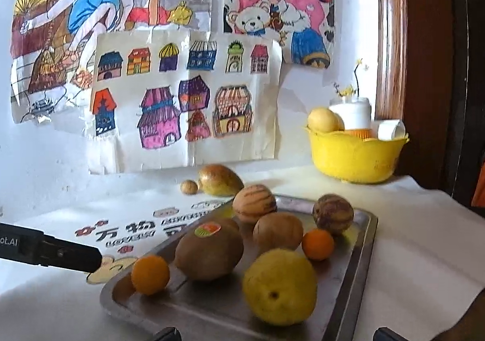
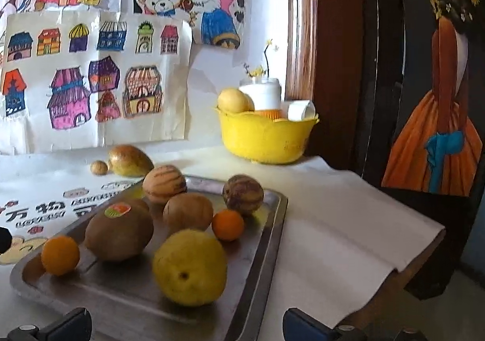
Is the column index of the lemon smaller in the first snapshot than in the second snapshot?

no

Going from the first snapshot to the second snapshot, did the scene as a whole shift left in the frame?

yes

